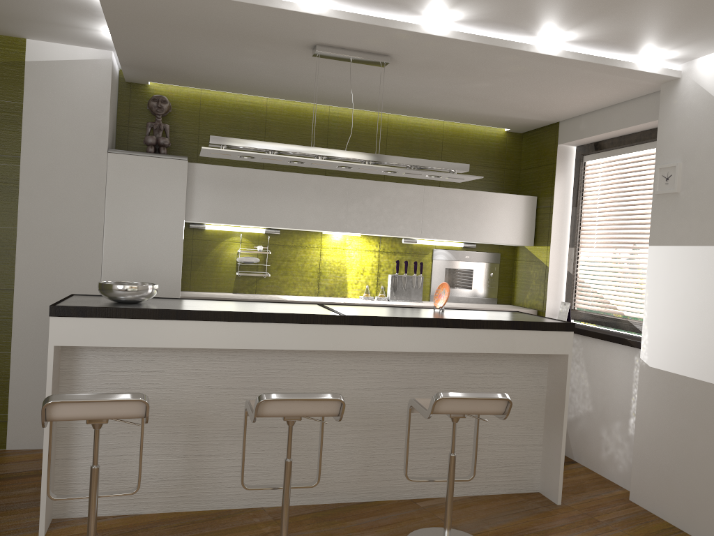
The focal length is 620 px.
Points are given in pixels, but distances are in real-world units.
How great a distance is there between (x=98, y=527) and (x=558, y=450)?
8.77 ft

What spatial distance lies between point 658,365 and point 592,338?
0.80m

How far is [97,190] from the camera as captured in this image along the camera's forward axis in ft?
14.0

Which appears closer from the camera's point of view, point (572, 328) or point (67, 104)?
point (572, 328)

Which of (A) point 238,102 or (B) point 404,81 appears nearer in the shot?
(B) point 404,81

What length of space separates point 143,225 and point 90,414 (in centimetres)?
210

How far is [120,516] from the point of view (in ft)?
10.8

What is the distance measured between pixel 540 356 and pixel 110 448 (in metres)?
2.62

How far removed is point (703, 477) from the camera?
3.45 metres

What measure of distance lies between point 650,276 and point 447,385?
1468mm

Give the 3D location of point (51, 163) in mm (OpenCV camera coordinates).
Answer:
(-2059, -704, 4174)

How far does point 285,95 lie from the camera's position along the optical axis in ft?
15.8

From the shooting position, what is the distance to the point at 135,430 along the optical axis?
3.31 meters

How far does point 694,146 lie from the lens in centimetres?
364

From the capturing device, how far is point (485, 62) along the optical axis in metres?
3.71

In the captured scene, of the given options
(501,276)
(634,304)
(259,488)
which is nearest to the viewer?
(259,488)

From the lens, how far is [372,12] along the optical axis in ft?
10.8

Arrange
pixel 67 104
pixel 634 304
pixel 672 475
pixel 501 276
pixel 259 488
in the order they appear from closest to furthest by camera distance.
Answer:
1. pixel 259 488
2. pixel 672 475
3. pixel 67 104
4. pixel 634 304
5. pixel 501 276

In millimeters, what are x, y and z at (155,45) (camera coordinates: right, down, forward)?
(-1238, -1362, 3792)

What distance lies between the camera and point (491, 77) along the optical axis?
4.01 meters

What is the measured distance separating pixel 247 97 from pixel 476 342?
2757 millimetres

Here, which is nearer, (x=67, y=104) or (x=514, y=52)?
(x=514, y=52)

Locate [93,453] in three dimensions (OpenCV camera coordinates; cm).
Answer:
(-114, 80, 267)
